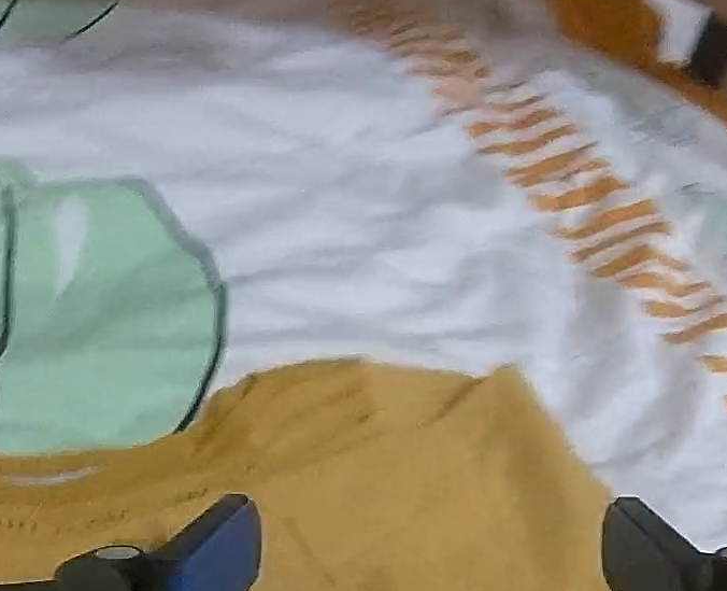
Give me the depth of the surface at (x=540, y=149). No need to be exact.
64 centimeters
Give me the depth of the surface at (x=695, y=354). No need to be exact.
44 centimeters
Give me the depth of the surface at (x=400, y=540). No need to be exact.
26 centimeters
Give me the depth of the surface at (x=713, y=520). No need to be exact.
32 centimeters
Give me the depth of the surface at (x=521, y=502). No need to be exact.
29 centimeters
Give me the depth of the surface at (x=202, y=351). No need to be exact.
33 centimeters
